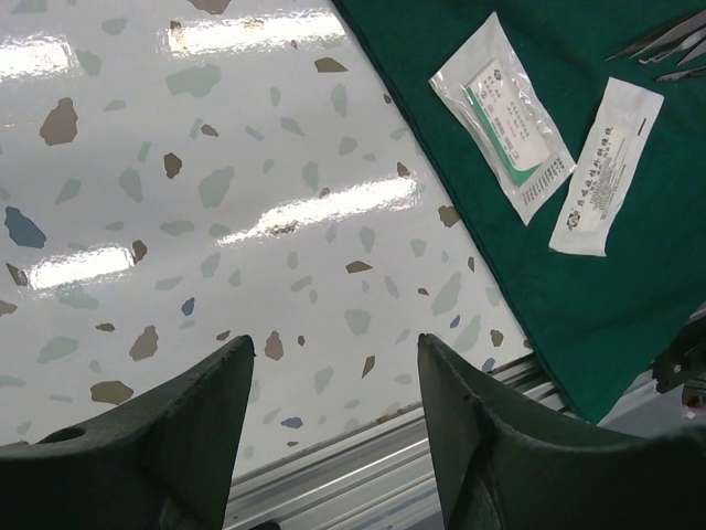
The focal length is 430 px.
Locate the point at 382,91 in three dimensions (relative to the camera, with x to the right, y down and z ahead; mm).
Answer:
(13, -102, 247)

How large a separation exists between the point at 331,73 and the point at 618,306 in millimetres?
335

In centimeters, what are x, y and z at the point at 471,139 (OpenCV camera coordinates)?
(7.1, -8.2, 27.5)

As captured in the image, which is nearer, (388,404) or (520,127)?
(520,127)

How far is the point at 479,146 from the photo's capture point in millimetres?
278

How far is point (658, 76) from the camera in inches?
12.58

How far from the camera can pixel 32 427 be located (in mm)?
232

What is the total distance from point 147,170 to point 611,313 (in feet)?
1.300

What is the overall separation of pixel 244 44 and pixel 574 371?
0.374m

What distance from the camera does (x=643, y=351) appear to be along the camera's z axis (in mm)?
431

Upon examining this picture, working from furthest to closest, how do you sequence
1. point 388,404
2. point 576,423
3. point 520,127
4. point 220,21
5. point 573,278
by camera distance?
point 573,278
point 388,404
point 520,127
point 220,21
point 576,423

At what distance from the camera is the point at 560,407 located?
41.6 centimetres

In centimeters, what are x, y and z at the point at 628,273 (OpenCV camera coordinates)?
(24.2, 0.4, 38.6)

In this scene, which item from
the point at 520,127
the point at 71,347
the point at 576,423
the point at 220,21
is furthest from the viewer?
the point at 520,127

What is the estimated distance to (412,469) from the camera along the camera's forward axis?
360 mm

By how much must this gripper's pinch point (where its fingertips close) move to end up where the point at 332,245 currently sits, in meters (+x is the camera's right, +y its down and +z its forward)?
(-0.009, -0.038, 0.118)

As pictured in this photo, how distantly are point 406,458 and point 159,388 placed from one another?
0.978ft

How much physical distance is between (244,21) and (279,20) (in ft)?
0.058

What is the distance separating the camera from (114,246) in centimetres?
21.9

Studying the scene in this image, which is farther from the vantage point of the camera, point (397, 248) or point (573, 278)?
point (573, 278)

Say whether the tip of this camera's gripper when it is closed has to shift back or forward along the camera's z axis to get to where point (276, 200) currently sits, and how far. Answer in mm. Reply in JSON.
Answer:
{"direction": "forward", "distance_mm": 95}

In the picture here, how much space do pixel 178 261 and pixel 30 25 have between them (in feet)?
0.389

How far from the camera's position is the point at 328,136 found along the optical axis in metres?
0.243

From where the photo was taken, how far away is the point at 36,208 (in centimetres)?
20.0

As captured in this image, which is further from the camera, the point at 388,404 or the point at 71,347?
the point at 388,404

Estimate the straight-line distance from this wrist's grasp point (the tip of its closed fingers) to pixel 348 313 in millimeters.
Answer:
139

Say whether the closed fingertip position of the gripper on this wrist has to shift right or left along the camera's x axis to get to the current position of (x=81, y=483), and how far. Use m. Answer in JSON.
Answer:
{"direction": "left", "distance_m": 0.027}
